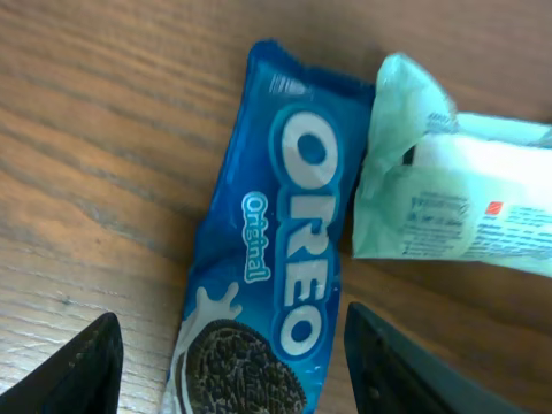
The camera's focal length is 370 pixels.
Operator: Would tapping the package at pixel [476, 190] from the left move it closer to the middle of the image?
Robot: no
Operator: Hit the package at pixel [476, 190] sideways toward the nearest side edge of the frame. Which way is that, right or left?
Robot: right
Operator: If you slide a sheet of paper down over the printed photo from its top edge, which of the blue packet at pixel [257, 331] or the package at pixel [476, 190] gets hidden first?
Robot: the package
